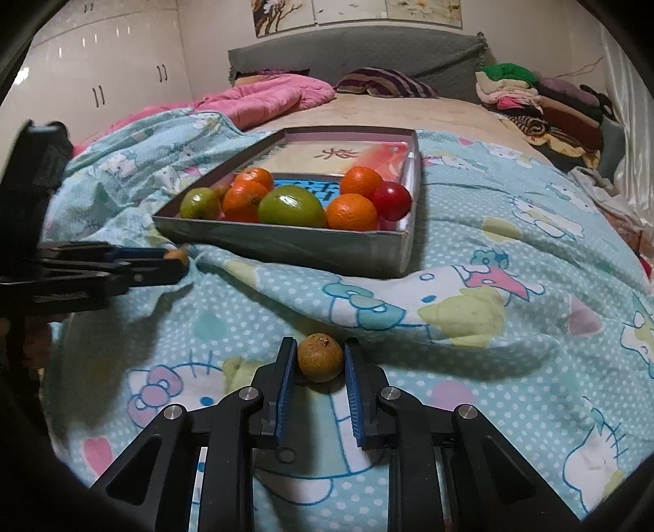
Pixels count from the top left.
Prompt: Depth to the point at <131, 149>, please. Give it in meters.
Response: Close to 0.346 m.

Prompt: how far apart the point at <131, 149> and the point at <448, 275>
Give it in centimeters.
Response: About 56.5 cm.

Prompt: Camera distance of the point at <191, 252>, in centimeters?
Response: It's roughly 18.8 cm from the lens.

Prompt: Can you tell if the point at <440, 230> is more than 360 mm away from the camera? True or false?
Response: false

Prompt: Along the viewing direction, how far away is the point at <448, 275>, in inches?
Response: 4.7 in or so.

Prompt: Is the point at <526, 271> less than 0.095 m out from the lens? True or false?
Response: false

